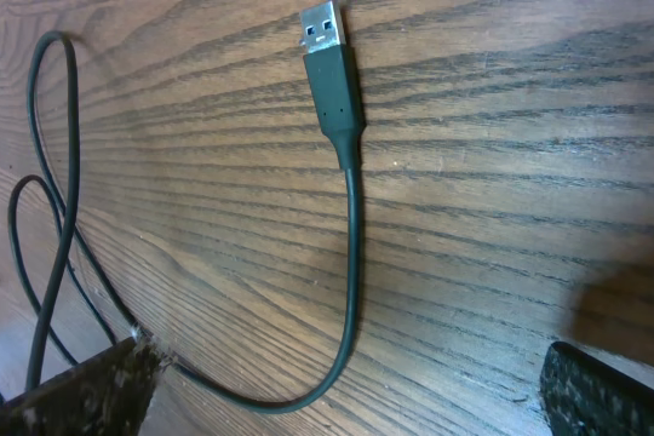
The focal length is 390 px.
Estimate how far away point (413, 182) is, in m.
0.119
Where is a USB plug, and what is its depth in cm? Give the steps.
Position in the image: (328, 59)
Edge pixels: (311, 92), (357, 80)
Size in the image = √((357 - 311)² + (92 - 80)²) = 48 px
Physical size ≈ 1.5 cm
Depth = focal length × physical size / size in the image = 390 × 1.5 / 48 = 12.2 cm
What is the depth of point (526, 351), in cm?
11.0
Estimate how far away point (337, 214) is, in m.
0.139
